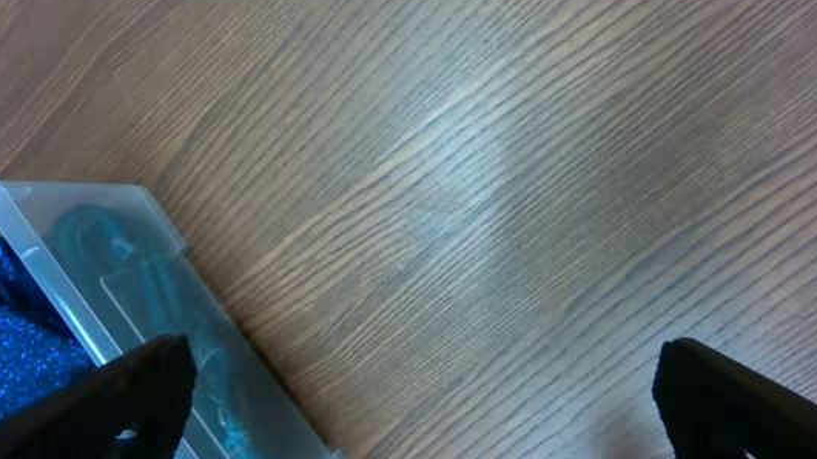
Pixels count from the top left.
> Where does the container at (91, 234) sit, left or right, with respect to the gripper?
Left.
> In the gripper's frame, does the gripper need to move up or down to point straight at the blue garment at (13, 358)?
Down.
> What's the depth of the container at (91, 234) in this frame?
0.335 m.
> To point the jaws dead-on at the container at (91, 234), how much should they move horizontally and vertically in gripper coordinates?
0.226 m to the left and 0.102 m down.
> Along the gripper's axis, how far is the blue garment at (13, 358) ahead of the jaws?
0.156 m.
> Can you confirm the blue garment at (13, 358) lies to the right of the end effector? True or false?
False.
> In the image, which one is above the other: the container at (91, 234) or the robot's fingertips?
The container at (91, 234).
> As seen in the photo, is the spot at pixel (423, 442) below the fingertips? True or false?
True.
